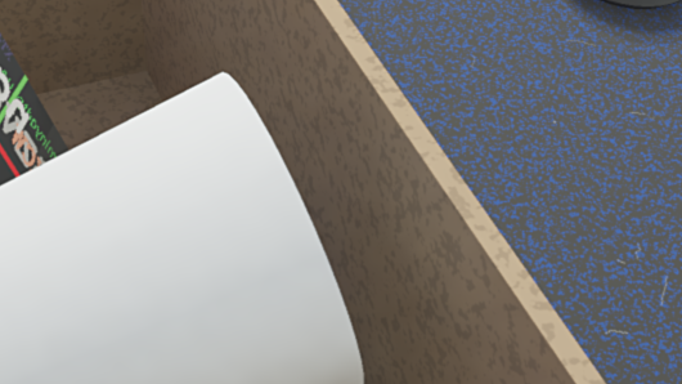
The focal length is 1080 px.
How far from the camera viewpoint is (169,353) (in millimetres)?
206

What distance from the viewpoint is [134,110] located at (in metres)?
0.501

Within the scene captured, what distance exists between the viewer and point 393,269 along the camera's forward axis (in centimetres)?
29.2

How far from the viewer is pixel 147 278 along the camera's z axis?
204mm

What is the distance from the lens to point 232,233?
0.675ft

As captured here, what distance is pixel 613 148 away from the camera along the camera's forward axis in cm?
51.3

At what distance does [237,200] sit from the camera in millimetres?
207

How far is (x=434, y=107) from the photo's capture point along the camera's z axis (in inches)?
20.59

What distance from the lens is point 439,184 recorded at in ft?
0.821
